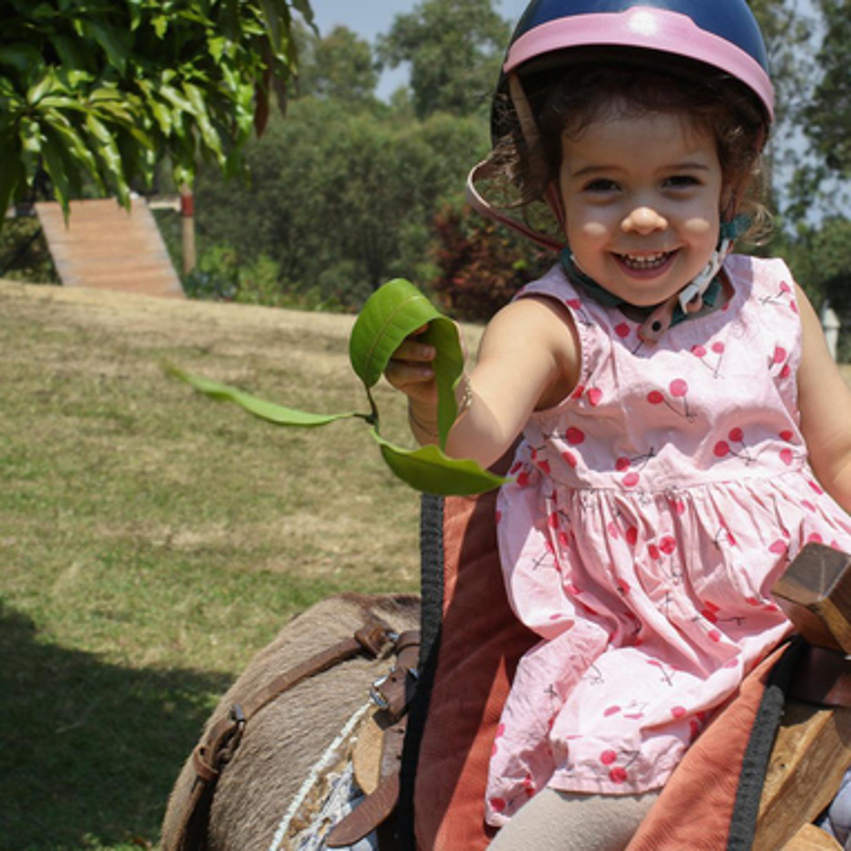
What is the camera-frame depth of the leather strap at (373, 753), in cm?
257.7
